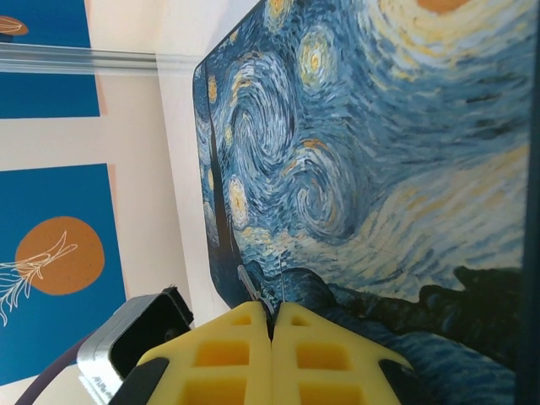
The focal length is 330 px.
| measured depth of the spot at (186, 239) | 67.7 cm |
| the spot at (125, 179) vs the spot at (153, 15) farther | the spot at (125, 179) |
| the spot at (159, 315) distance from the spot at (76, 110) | 73.2 cm |
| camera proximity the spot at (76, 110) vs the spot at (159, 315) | the spot at (159, 315) |
